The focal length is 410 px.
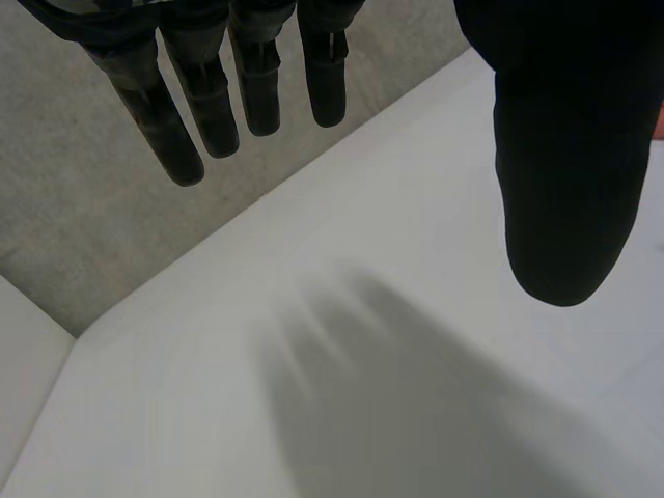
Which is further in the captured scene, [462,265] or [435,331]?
[462,265]

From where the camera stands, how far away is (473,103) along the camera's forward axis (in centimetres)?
42.7

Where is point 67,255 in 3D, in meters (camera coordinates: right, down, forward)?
(-0.365, 0.004, 0.556)

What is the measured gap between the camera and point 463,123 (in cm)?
39.2

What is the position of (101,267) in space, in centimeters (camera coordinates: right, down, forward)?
(-32.9, 2.1, 57.4)

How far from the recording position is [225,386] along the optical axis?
259 mm

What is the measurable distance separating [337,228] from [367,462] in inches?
8.93

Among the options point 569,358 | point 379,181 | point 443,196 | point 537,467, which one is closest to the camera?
point 537,467

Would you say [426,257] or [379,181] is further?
[379,181]

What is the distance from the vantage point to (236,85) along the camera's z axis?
22.36 inches

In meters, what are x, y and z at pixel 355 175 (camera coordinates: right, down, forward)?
(0.025, -0.084, 0.449)

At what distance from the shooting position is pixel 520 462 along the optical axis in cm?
12.8

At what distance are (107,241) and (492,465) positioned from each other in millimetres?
577

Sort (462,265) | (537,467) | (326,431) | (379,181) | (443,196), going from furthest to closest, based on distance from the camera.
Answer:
(379,181)
(443,196)
(462,265)
(326,431)
(537,467)

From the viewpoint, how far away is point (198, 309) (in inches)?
15.54

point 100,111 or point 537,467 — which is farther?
point 100,111

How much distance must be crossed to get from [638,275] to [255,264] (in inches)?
12.45

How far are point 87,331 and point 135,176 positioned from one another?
225 millimetres

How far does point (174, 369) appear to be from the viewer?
319 mm

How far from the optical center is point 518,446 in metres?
0.132

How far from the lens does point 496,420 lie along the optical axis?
0.470ft

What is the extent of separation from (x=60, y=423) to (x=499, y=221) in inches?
15.83

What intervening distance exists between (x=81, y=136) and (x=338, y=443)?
0.533 meters
